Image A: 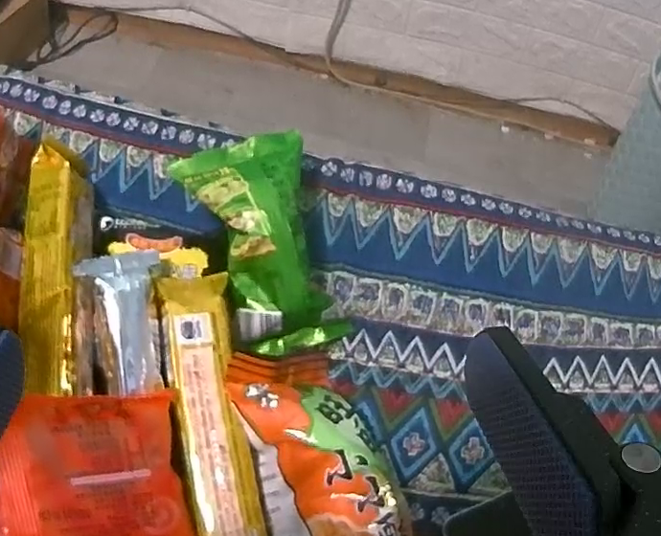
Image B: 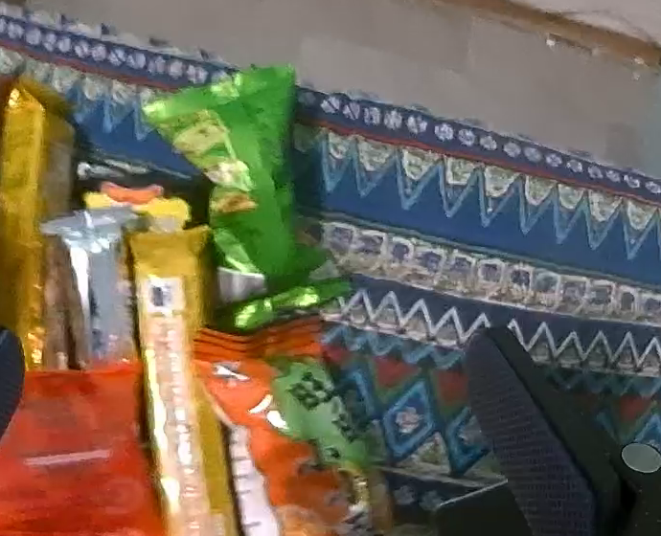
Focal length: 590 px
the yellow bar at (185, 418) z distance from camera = 26 centimeters.
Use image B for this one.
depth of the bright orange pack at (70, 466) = 23 centimeters.
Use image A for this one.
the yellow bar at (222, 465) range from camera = 27 centimeters.
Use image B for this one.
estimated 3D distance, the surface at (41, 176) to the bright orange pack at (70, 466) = 16 centimeters.
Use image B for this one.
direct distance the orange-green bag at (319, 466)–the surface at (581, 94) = 79 centimeters.
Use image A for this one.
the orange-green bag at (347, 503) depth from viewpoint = 26 centimeters.
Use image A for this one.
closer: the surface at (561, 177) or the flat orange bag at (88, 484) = The flat orange bag at (88, 484).
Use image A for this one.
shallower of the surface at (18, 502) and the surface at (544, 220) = The surface at (18, 502).
